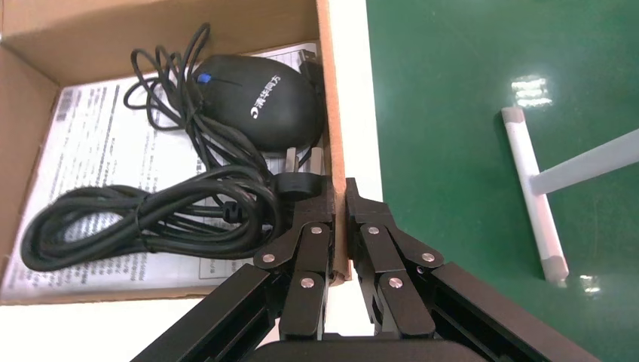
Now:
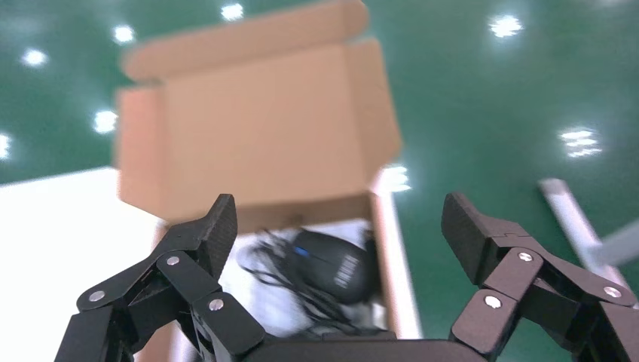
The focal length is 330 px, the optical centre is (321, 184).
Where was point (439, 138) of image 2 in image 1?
[411, 47]
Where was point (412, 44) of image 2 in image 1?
out of view
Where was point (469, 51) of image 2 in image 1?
out of view
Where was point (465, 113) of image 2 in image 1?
[443, 24]
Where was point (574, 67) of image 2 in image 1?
out of view
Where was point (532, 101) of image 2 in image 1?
[512, 22]
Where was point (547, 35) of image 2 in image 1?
out of view
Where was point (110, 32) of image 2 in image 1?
out of view
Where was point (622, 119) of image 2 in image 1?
[591, 56]
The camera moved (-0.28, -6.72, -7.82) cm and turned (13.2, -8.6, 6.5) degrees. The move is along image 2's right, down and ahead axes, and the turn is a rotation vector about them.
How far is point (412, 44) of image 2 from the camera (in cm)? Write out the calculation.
Same point in image 1: out of view, so can't triangulate
Estimated depth ≈ 130.2 cm
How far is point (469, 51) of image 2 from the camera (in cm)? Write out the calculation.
Same point in image 1: out of view, so can't triangulate
Estimated depth ≈ 124.6 cm
